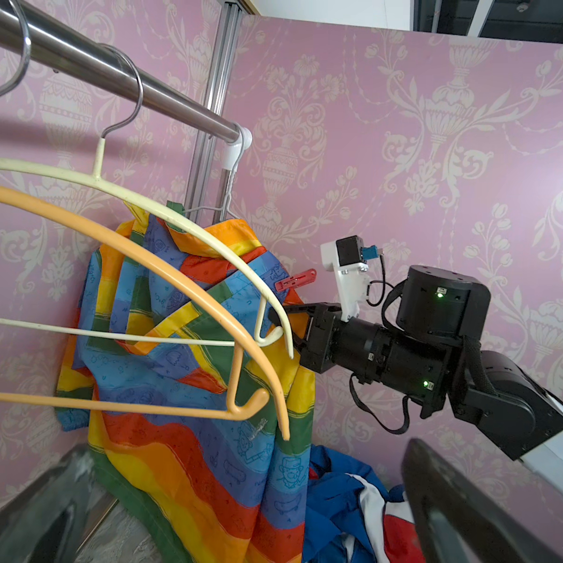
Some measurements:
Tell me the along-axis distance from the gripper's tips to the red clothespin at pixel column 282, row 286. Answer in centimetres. ~30.2 centimetres.
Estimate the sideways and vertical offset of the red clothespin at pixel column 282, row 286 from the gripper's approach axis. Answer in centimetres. 4.3 centimetres right, 11.0 centimetres down.
